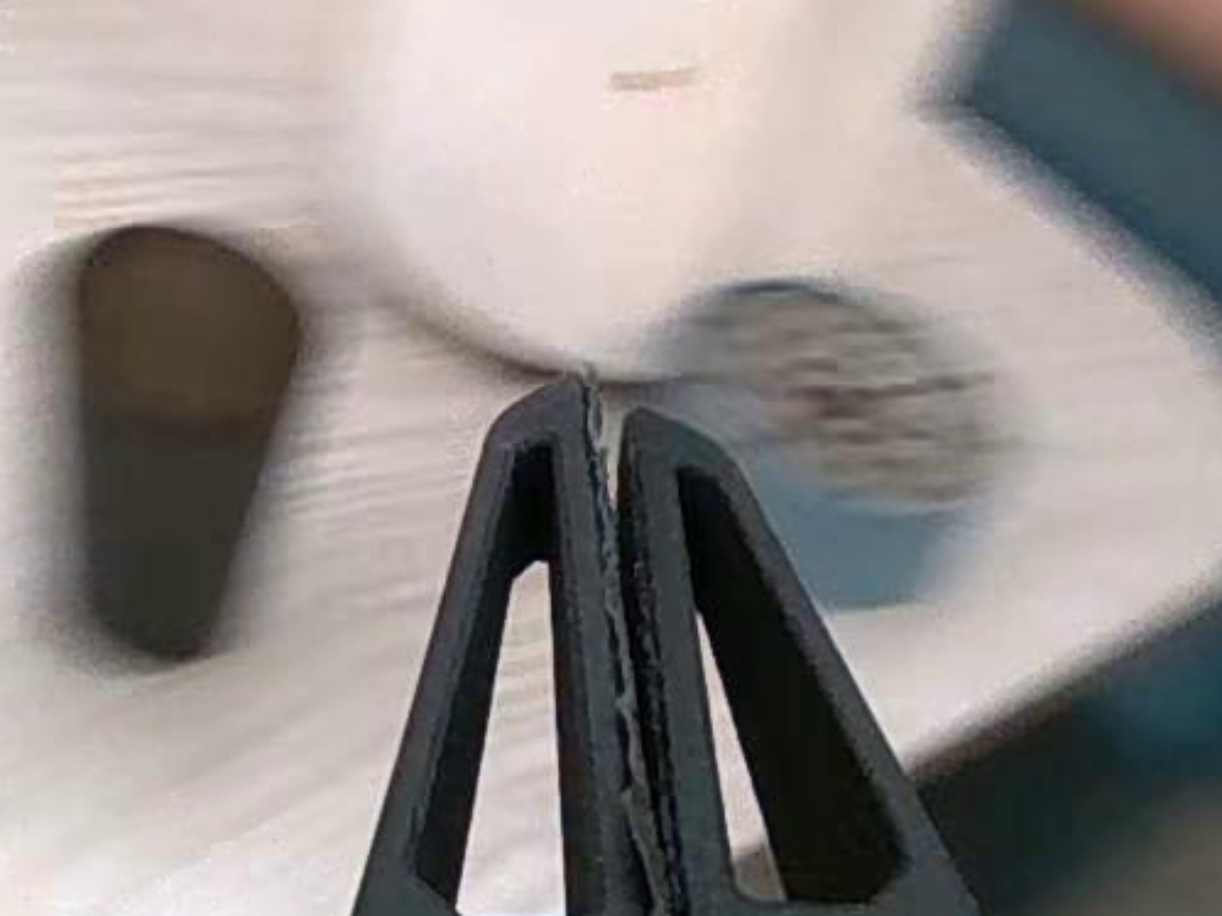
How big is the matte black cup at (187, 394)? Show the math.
True size ~ 12.4 cm
Edge pixels: (187, 231), (187, 657)
Size in pixels = 657 - 231 = 426 px
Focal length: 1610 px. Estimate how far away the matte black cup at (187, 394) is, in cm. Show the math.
Depth = focal length * true size / size in pixels = 1610 * 12.4 / 426 = 46.9 cm
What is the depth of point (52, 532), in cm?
50.8
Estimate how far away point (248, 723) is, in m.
0.474
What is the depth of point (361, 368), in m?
0.600
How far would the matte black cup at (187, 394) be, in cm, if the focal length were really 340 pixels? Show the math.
Depth = focal length * true size / size in pixels = 340 * 12.4 / 426 = 9.9 cm
